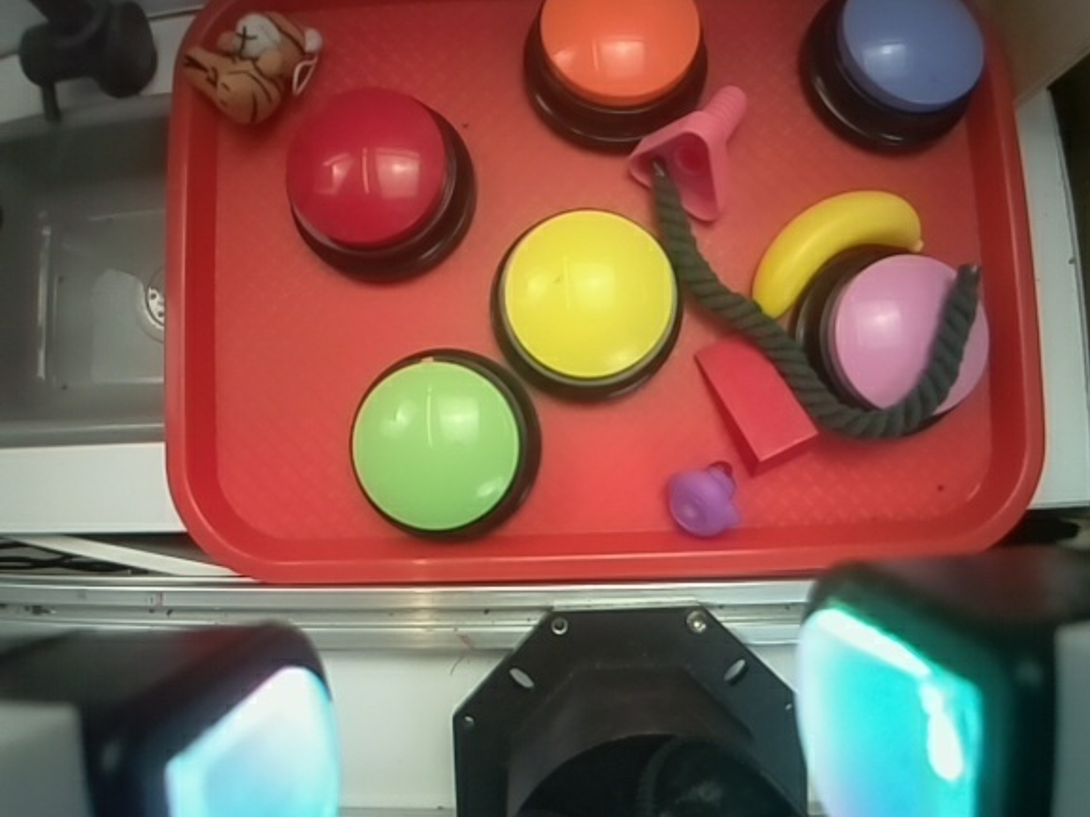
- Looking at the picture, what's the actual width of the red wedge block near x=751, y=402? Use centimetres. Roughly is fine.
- 3 centimetres.
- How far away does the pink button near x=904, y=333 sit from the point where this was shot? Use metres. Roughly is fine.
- 0.26 metres.
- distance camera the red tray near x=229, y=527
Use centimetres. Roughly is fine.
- 28 centimetres.
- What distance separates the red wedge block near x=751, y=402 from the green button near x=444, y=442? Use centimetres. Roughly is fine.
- 14 centimetres.
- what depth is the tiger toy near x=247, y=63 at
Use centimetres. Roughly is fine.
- 27 centimetres.
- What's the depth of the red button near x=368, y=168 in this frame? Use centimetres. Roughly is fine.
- 26 centimetres.
